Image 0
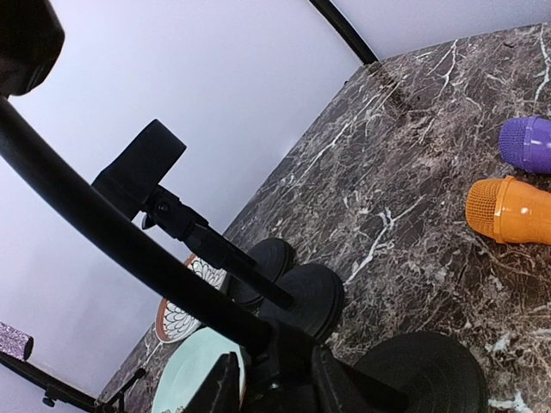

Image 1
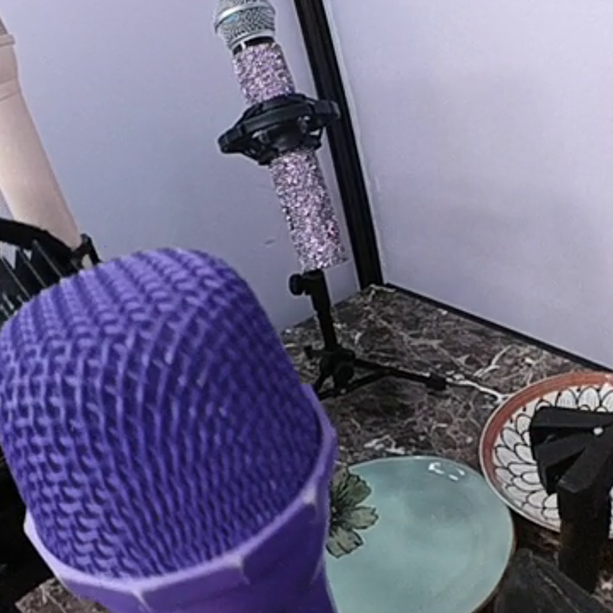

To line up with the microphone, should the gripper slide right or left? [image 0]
right

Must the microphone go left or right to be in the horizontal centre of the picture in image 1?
right

